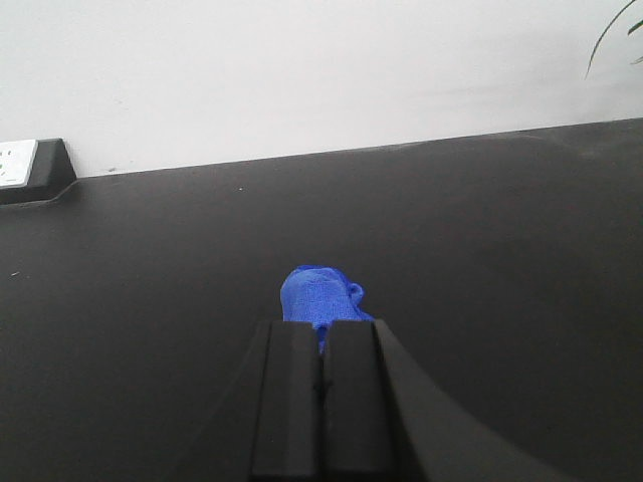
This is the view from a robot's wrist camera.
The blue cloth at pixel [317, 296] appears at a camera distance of 14.2 in.
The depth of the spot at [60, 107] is 30.0 in.
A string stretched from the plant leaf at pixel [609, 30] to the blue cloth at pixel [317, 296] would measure 26.5 in.
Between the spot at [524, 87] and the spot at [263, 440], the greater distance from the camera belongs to the spot at [524, 87].
